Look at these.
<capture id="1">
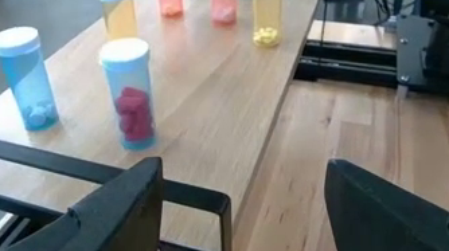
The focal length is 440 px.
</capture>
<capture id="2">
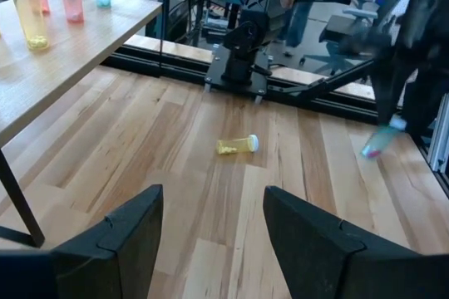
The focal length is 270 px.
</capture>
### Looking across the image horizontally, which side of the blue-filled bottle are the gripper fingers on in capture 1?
right

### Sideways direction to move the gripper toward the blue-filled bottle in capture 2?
right

